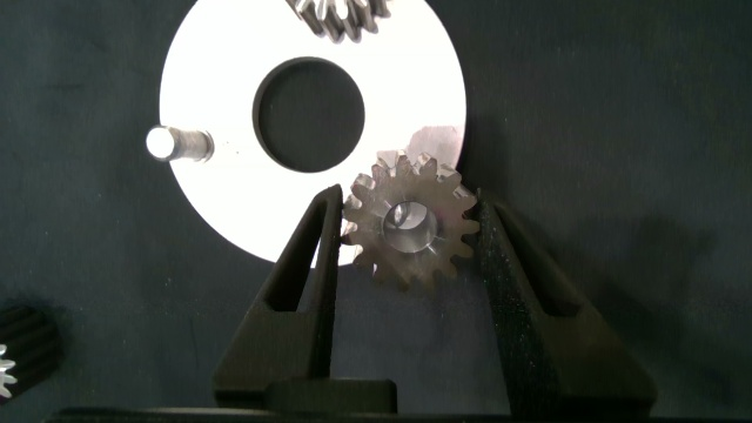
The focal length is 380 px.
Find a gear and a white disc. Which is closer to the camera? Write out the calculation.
Gear: pixel (408, 203), depth ≈ 11.6 cm
White disc: pixel (241, 35), depth ≈ 16.4 cm
Depths: 11.6 < 16.4
Answer: gear
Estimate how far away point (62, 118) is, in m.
0.181
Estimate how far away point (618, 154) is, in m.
0.168
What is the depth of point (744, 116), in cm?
16.3
